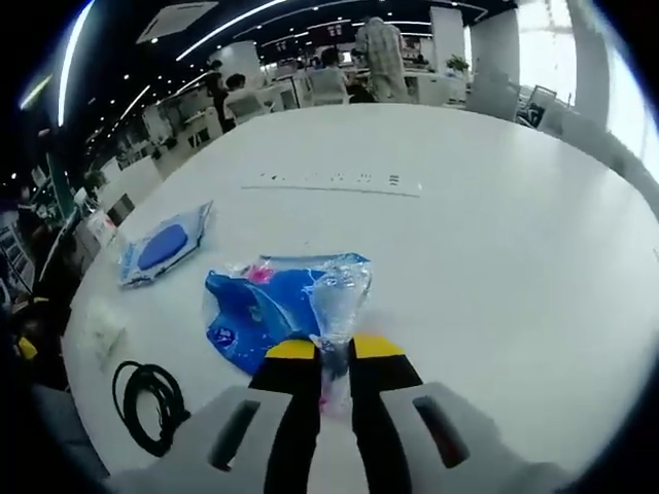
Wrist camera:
<question>Which object, the spot at <334, 420> or the spot at <237, 339>, has more distance to the camera?
1: the spot at <334, 420> 2: the spot at <237, 339></question>
<answer>2</answer>
<question>Depth estimate for the spot at <283, 298>, please.
1: 217 millimetres 2: 125 millimetres</question>
<answer>2</answer>
<question>Let me know the depth of the spot at <289, 217>.
1: 25 millimetres 2: 122 millimetres 3: 56 millimetres 4: 269 millimetres</question>
<answer>4</answer>
<question>Compute the depth of the spot at <342, 81> in camera coordinates.
1: 1758 millimetres 2: 3221 millimetres 3: 5901 millimetres 4: 959 millimetres</question>
<answer>1</answer>
<question>Depth to the spot at <338, 98>, please.
1: 3651 millimetres 2: 1006 millimetres 3: 1916 millimetres 4: 528 millimetres</question>
<answer>3</answer>
<question>Depth to the spot at <438, 178>, please.
1: 284 millimetres 2: 426 millimetres</question>
<answer>1</answer>
